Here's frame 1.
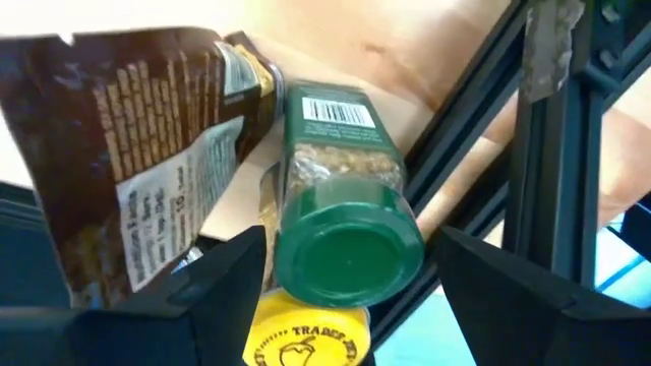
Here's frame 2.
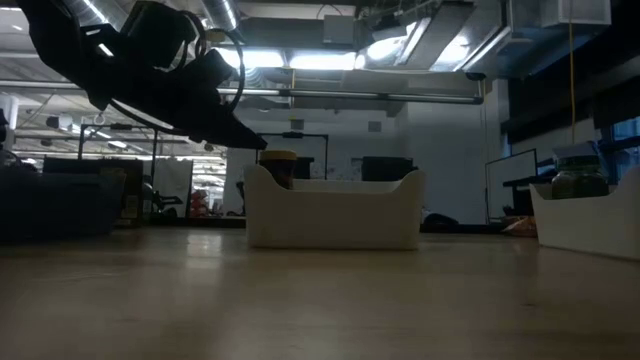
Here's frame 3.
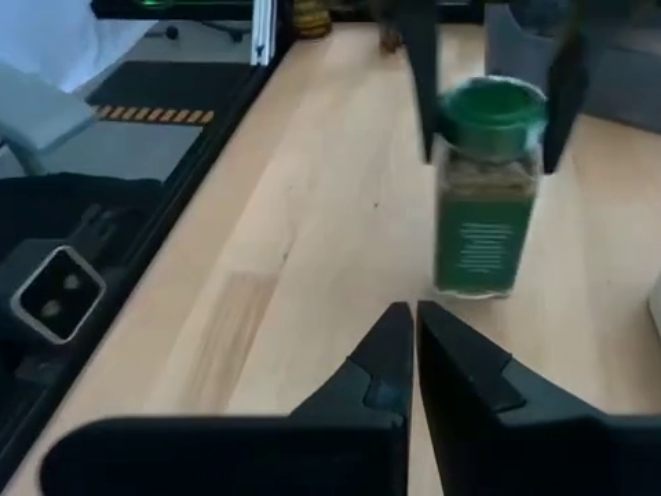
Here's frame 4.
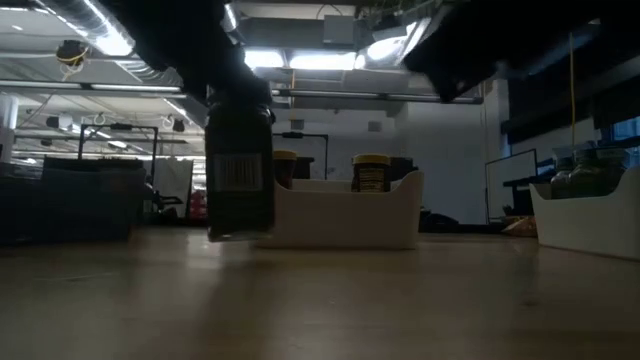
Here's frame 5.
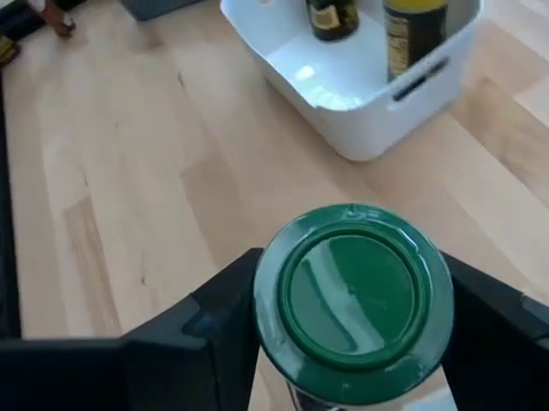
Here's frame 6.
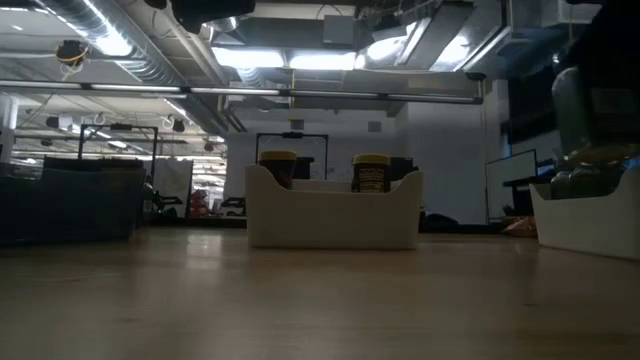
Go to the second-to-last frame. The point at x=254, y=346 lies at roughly 8cm from the camera.
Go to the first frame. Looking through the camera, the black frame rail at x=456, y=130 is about 18cm away.
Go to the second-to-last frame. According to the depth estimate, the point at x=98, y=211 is 39cm from the camera.
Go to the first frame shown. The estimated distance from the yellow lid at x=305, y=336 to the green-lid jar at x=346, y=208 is 5cm.
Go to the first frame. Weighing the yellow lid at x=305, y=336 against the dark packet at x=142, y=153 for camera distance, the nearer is the dark packet.
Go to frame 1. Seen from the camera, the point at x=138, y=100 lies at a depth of 8cm.
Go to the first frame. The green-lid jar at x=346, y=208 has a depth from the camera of 9cm.
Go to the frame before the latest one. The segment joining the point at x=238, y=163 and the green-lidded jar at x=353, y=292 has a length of 29cm.
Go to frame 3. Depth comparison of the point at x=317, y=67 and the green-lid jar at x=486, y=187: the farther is the point at x=317, y=67.
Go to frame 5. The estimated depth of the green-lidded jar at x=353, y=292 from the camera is 8cm.
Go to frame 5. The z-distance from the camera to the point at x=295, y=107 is 36cm.
